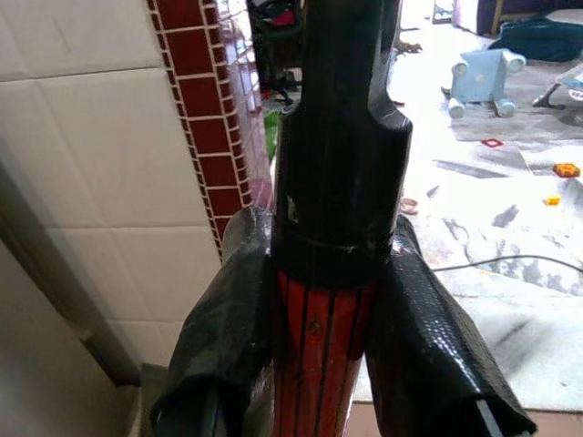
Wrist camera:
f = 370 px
range offset pixel (x=533, y=208) behind pixel (x=567, y=300):
30.7 centimetres
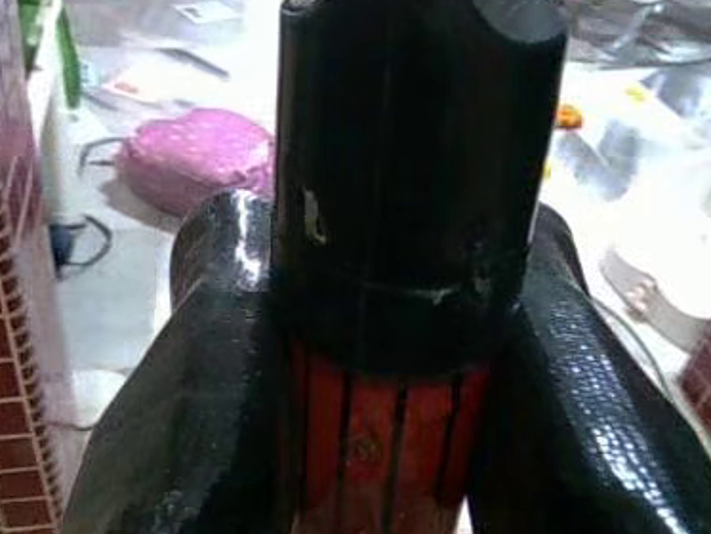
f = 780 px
range offset pixel (x=176, y=126) behind the red shaft @ (x=374, y=506):
121.2 centimetres
